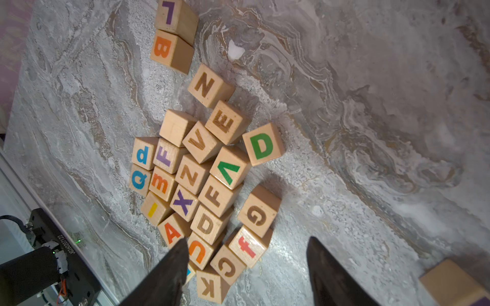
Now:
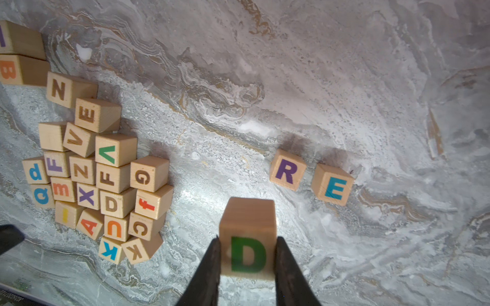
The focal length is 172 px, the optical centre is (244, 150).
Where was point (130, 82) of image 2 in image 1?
[273, 99]
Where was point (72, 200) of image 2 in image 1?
[166, 198]
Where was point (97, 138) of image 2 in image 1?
[223, 150]
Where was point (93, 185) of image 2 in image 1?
[195, 195]
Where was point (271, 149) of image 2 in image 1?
[436, 254]
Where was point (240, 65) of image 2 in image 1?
[437, 131]
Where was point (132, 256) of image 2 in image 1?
[203, 290]
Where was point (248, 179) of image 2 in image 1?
[379, 272]
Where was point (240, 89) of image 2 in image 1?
[422, 161]
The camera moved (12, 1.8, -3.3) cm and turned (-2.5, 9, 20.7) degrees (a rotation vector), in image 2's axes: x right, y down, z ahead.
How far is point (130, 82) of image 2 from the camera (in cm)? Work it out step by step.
In image 1: (273, 99)
Lens distortion: small
With the camera's turn undone = (273, 99) rotated by (2.5, -9, -20.7) degrees = (225, 89)
Parallax in x = 225 - 130 = 95 px
Pixels from centre = 225 - 244 = -19 px
Depth = (focal length * move right - pixels from centre * move ahead) / parallax = (172 * 12 - (-19) * (-3.3)) / 95 = (2064 - 62.7) / 95 = 2001.3 / 95 = 21.1 cm
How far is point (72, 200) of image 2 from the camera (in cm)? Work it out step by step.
In image 1: (166, 198)
Lens distortion: small
With the camera's turn undone = (166, 198) rotated by (2.5, -9, -20.7) degrees = (156, 224)
Parallax in x = 156 - 72 = 84 px
Pixels from centre = 156 - 244 = -88 px
Depth = (focal length * move right - pixels from centre * move ahead) / parallax = (172 * 12 - (-88) * (-3.3)) / 84 = (2064 - 290.4) / 84 = 1773.6 / 84 = 21.1 cm
